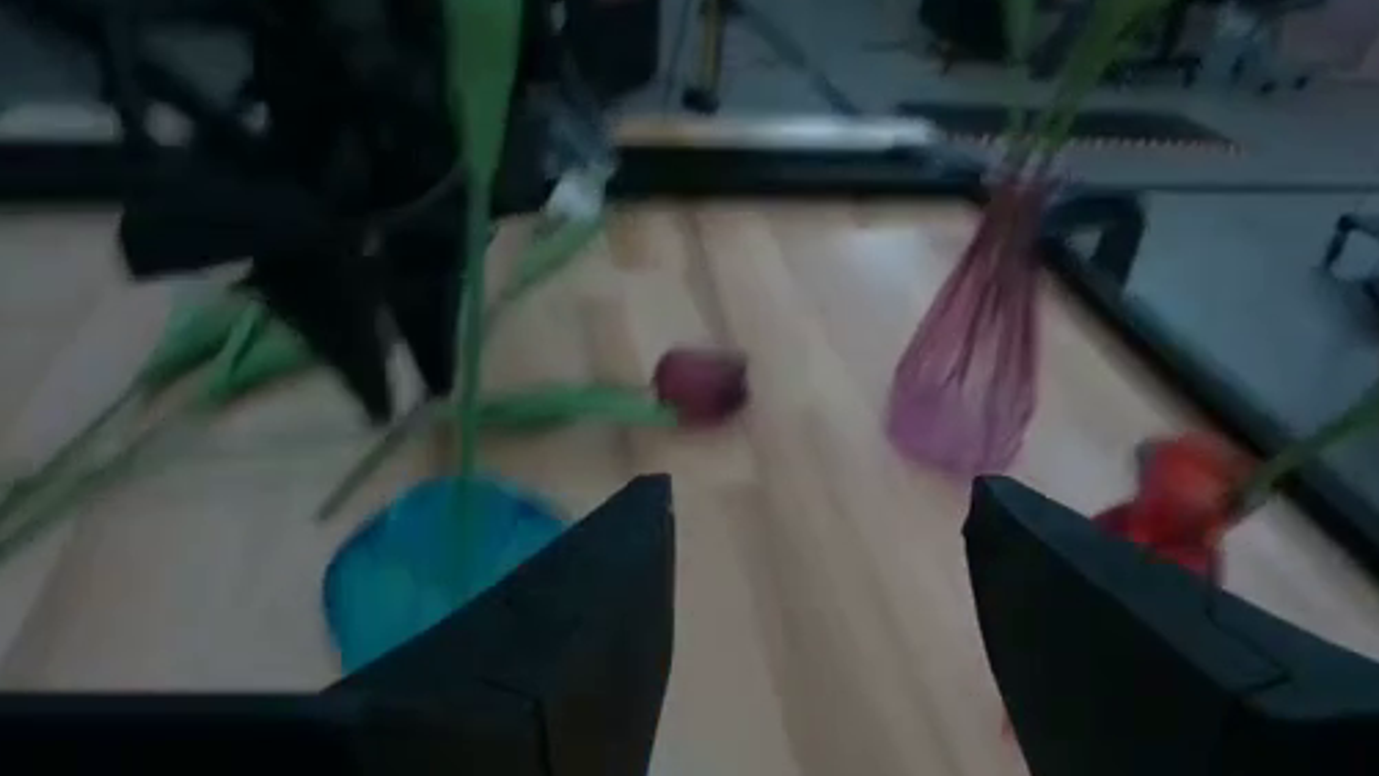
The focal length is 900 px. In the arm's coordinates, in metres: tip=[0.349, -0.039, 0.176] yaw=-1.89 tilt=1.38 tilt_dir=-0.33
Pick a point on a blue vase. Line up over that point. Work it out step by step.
Blue vase: at (397, 579)
Spot straight below the gripper: below the picture
Error right in the picture: about -0.092 m
Error up in the picture: about 0.081 m
Picture right, in the arm's axes = (cos(yaw), sin(yaw)) = (cos(-1.89), sin(-1.89)) = (-0.314, -0.949)
Picture up, in the arm's axes = (-sin(yaw), cos(yaw)) = (0.949, -0.314)
Move = error right * picture right + error up * picture up = -0.092 * (-0.314, -0.949) + 0.081 * (0.949, -0.314) = (0.106, 0.062) m
New position = tip + move = (0.349, -0.039) + (0.106, 0.062) = (0.455, 0.023) m
Length of the move = sqrt(0.106^2 + 0.062^2) = 0.123 m
Lined up before moving (within 0.02 m)? 0.123 >= 0.02, so no
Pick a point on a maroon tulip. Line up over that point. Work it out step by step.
Maroon tulip: at (697, 378)
Spot straight below the gripper: below the picture
Error right in the picture: about -0.021 m
Error up in the picture: about 0.269 m
Picture right, in the arm's axes = (cos(yaw), sin(yaw)) = (cos(-1.89), sin(-1.89)) = (-0.314, -0.949)
Picture up, in the arm's axes = (-sin(yaw), cos(yaw)) = (0.949, -0.314)
Move = error right * picture right + error up * picture up = -0.021 * (-0.314, -0.949) + 0.269 * (0.949, -0.314) = (0.262, -0.065) m
New position = tip + move = (0.349, -0.039) + (0.262, -0.065) = (0.611, -0.104) m
Length of the move = sqrt(0.262^2 + (-0.065)^2) = 0.270 m
Lined up before moving (within 0.02 m)? 0.270 >= 0.02, so no
